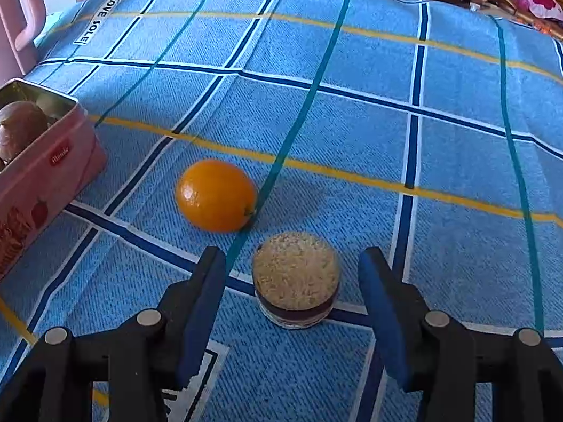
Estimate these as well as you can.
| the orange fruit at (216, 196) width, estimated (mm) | 39 |
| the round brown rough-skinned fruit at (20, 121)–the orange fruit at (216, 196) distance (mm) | 166 |
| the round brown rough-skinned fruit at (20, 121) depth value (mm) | 172 |
